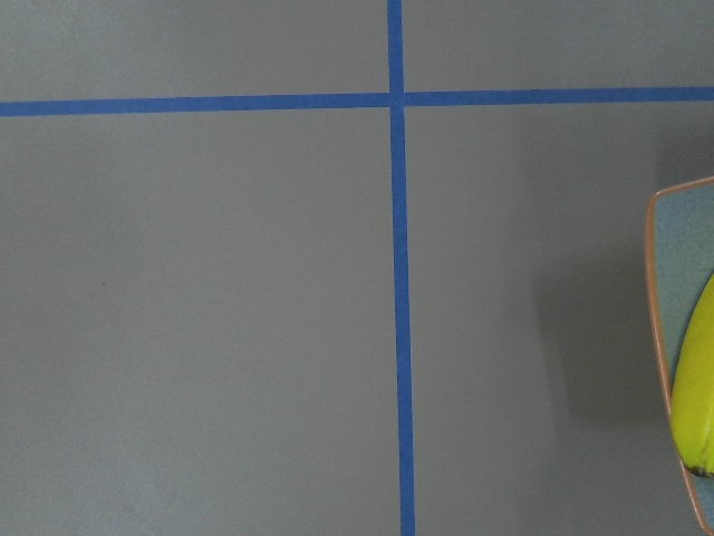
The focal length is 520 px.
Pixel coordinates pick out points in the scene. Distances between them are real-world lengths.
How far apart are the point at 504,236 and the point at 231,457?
0.248 meters

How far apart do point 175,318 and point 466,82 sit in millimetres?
263

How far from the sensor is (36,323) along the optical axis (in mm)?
363

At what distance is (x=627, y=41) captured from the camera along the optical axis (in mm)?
363

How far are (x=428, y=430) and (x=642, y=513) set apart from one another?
0.536 ft

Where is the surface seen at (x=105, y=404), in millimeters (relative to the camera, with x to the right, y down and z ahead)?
(-177, 95, 364)

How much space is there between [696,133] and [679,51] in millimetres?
59

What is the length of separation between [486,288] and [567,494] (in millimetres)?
157

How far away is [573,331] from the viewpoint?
0.365 m

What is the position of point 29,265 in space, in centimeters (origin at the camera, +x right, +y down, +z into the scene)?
(-23.0, -0.3, 36.3)

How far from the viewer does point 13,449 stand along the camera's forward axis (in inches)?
14.36

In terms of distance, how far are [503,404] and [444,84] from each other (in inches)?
9.02

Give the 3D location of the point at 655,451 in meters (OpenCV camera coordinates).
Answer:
(0.212, 0.129, 0.366)

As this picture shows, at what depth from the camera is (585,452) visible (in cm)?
36.6

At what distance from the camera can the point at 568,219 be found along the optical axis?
0.364m

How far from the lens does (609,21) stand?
1.190ft

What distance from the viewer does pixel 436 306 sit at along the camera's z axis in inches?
14.35

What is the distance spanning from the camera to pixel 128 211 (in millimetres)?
362
